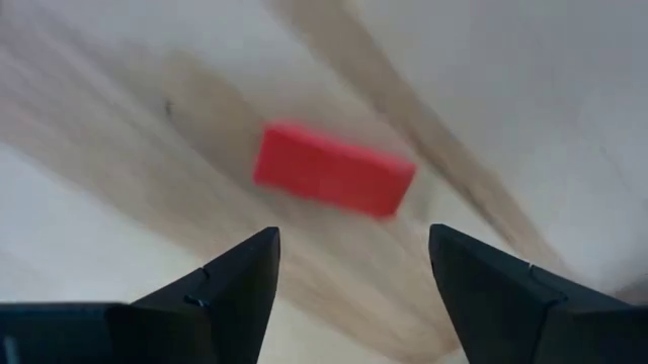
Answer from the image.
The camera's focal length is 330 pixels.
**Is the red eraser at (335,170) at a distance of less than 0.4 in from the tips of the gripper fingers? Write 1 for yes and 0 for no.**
0

